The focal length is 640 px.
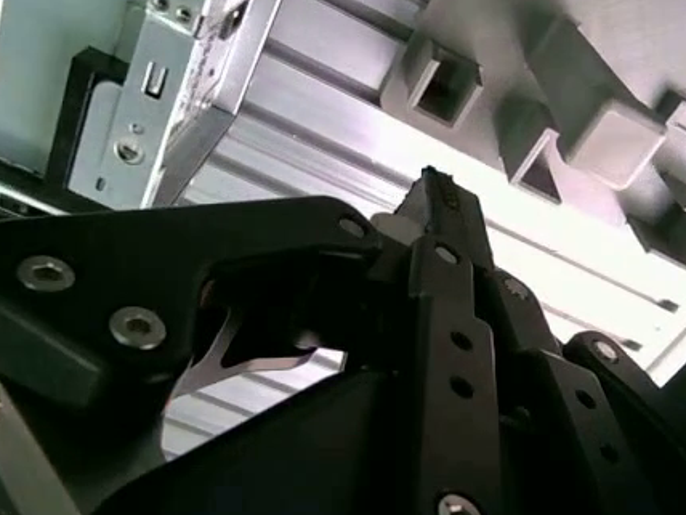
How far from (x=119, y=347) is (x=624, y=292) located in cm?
40.5

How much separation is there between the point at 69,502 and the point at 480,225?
0.339 ft

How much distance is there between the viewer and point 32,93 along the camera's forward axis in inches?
8.52

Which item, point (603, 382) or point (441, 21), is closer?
point (603, 382)

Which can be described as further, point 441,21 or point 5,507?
point 441,21

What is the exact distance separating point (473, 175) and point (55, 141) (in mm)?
243

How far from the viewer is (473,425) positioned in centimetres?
7.9

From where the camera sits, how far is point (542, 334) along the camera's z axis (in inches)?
4.57

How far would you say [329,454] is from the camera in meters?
0.076

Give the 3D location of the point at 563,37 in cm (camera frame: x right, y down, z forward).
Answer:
(11.0, -11.0, 30.8)

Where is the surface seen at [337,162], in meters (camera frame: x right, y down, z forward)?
(-0.003, -0.058, 0.388)

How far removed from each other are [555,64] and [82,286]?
0.895 ft

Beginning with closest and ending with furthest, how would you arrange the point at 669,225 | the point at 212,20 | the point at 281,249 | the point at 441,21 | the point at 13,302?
the point at 13,302
the point at 281,249
the point at 212,20
the point at 441,21
the point at 669,225

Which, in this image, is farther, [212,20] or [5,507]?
[212,20]

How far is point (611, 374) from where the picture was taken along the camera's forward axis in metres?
0.114

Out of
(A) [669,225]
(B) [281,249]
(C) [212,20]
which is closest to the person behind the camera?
(B) [281,249]

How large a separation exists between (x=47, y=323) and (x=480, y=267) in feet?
0.269

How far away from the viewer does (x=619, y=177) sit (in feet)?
0.725

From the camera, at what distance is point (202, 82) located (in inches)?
12.46

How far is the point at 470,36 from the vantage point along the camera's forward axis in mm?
333

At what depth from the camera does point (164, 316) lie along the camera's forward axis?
3.23 inches

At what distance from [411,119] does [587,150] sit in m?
0.159

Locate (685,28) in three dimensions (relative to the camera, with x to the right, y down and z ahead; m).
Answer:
(0.179, -0.121, 0.317)
